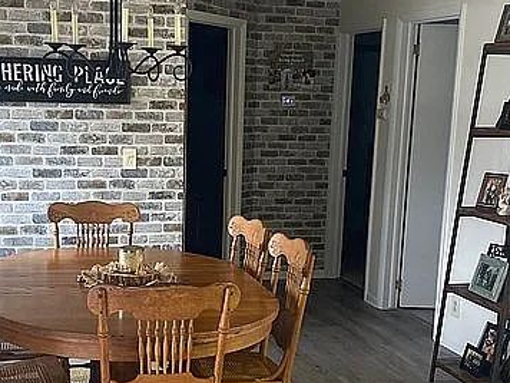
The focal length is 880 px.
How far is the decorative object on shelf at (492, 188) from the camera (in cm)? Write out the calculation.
Endpoints: (492, 171), (492, 209)
Real size ~ 20.4 cm
Apparent size = 209 - 171 = 38 px
Distance = focal length * real size / apparent size = 880 * 20.4 / 38 = 472.4 cm
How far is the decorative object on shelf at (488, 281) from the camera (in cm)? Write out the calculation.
Endpoints: (500, 256), (484, 299)
Real size ~ 23.4 cm
Apparent size = sqrt((500 - 484)**2 + (299 - 256)**2) = 46 px
Distance = focal length * real size / apparent size = 880 * 23.4 / 46 = 447.7 cm
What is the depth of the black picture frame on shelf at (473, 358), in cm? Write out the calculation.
Endpoints: (472, 344), (472, 376)
Real size ~ 16.8 cm
Apparent size = 376 - 344 = 32 px
Distance = focal length * real size / apparent size = 880 * 16.8 / 32 = 462.0 cm
